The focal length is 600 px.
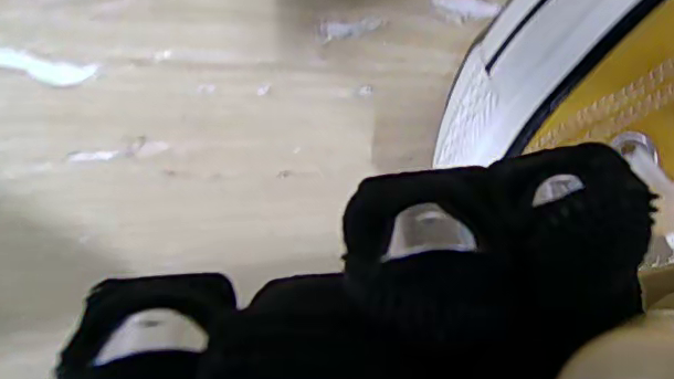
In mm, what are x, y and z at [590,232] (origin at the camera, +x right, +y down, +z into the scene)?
(38, 6, 86)

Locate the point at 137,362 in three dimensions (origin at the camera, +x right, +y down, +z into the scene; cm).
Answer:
(-2.9, 2.6, 9.5)

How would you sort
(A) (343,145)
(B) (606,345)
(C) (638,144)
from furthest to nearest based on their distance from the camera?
(A) (343,145) → (C) (638,144) → (B) (606,345)

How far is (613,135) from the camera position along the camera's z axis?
0.436 ft

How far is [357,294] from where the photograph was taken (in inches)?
3.23

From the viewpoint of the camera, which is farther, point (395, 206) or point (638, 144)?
point (638, 144)

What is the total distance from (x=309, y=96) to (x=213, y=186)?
52mm

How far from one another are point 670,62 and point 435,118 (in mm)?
84

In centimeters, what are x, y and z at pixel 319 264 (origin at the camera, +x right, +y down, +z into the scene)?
(-0.6, 3.3, 27.1)

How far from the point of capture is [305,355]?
0.253ft

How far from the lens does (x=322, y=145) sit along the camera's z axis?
19.7 centimetres

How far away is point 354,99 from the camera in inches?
7.06

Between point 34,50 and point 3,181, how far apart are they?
58 mm

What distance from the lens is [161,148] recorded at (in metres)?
0.19

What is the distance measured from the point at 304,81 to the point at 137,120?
47 millimetres

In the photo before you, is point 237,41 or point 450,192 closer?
point 450,192

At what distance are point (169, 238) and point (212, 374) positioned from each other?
16.0 cm

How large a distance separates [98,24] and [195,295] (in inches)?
2.97

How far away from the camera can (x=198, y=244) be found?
24.0 cm

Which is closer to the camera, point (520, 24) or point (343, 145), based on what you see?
point (520, 24)

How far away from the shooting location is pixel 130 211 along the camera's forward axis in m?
0.21

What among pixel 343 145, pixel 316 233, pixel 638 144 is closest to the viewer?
pixel 638 144

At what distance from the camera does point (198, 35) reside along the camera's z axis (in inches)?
5.93
